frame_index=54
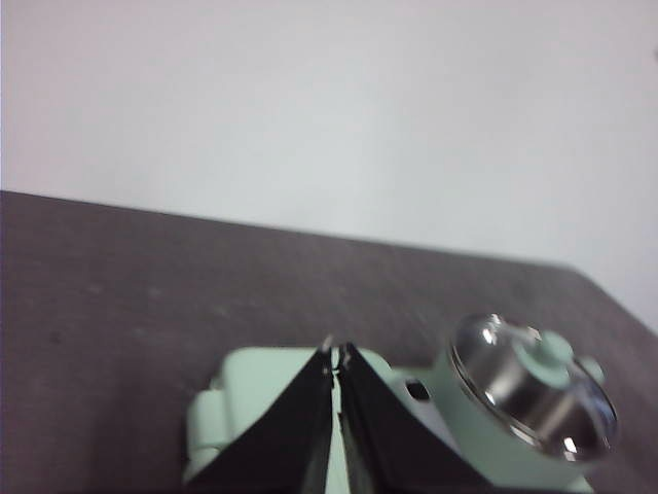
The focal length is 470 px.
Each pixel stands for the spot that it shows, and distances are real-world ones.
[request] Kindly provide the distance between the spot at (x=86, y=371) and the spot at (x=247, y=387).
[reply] 17.5 cm
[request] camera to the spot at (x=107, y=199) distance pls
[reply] 68.6 cm
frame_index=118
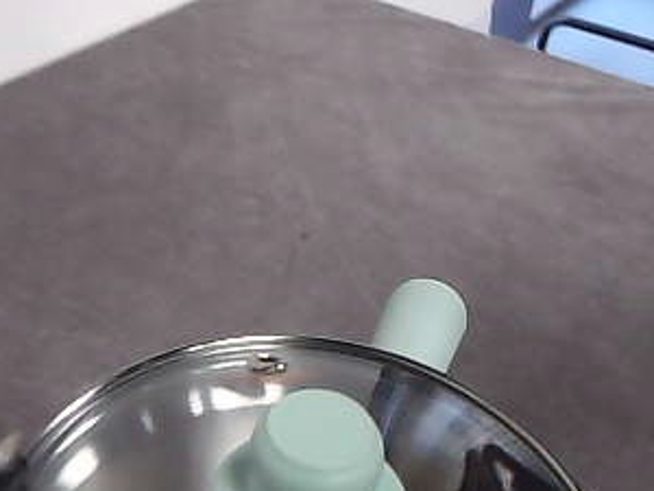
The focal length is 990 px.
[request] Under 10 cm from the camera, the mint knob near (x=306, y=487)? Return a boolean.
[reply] false
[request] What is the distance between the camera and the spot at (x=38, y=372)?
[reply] 49.6 cm
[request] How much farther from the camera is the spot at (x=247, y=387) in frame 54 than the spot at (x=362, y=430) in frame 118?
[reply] 14.1 cm
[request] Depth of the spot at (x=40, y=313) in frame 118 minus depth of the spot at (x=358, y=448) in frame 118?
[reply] 30.0 cm
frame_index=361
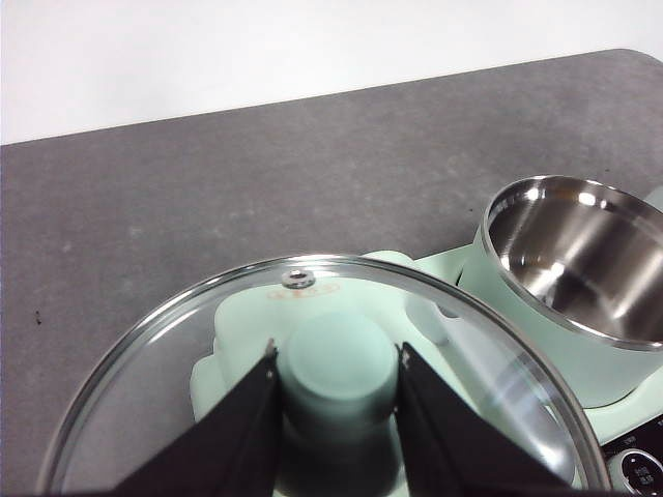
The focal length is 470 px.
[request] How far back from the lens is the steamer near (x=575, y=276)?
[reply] 40.7 cm
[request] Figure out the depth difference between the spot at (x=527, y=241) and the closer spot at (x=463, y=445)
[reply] 32.1 cm
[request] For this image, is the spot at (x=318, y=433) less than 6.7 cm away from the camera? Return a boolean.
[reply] false
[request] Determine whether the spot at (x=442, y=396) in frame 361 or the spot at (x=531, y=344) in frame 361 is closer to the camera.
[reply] the spot at (x=442, y=396) in frame 361
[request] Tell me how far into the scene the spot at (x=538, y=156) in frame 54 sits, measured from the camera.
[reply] 89.6 cm
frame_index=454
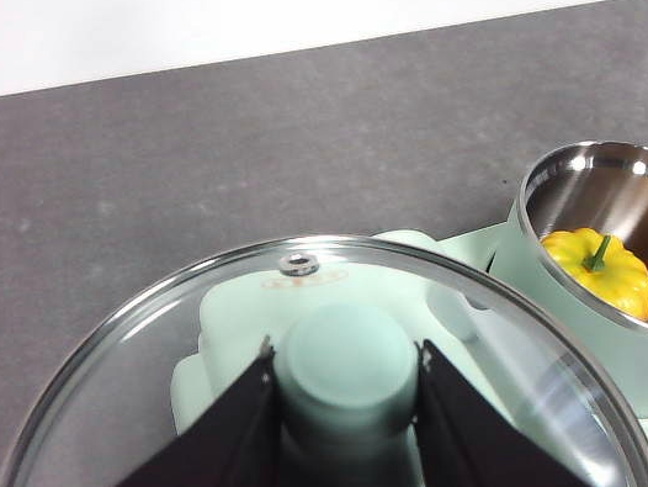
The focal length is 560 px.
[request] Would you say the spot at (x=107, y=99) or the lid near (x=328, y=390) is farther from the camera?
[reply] the spot at (x=107, y=99)
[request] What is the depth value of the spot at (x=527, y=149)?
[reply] 58.5 cm
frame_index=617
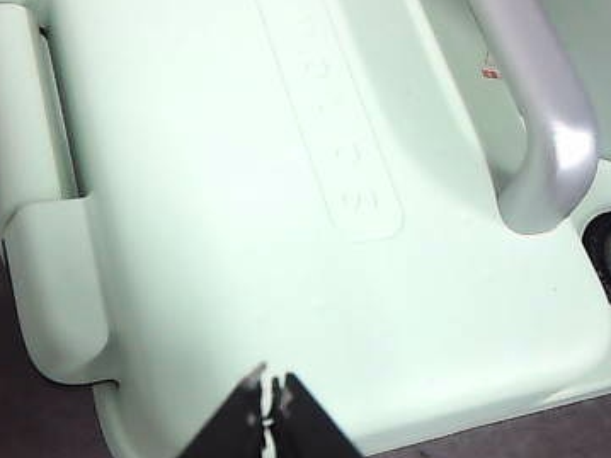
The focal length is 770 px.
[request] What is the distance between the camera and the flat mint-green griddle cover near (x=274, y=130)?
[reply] 25.4 cm
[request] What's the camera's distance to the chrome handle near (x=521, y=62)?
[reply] 25.7 cm
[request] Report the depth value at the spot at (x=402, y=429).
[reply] 23.5 cm
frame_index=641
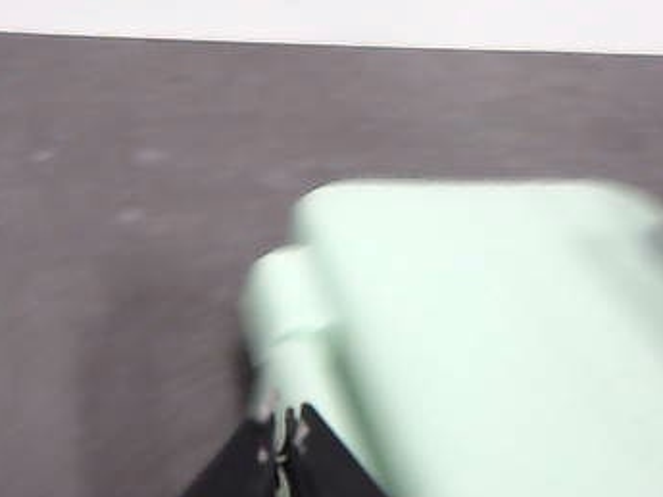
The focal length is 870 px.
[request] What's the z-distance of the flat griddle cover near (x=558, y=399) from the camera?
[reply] 27.4 cm
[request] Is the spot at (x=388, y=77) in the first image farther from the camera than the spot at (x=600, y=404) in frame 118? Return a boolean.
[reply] true
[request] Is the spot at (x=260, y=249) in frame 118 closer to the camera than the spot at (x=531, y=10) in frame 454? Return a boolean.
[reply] true
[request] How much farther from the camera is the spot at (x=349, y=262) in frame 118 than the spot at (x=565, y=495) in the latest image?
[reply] 35.9 cm
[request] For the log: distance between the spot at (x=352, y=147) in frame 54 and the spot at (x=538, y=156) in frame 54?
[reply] 38.3 cm
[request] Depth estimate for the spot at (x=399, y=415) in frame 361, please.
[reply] 10.1 cm
